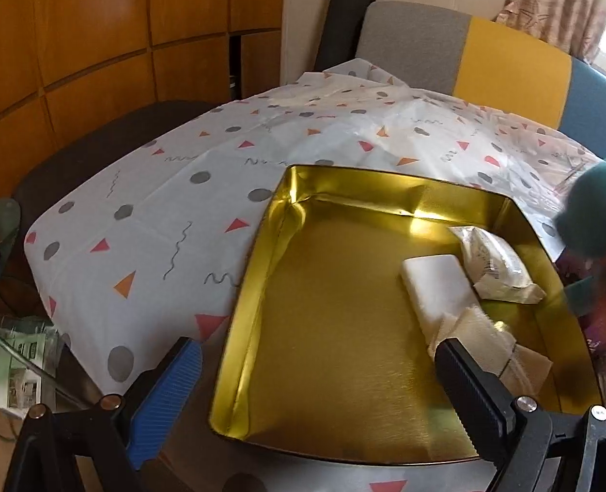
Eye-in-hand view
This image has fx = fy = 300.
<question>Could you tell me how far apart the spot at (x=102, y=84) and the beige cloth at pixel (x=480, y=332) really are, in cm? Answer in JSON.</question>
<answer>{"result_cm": 99.9}</answer>
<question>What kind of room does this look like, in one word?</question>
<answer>Bedroom</answer>
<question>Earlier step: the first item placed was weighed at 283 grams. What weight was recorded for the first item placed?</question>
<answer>283 grams</answer>
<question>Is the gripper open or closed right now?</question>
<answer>It's open.</answer>
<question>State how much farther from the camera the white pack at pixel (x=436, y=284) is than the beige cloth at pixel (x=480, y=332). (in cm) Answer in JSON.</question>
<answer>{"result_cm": 7.3}</answer>
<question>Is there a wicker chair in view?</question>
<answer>No, there isn't one.</answer>
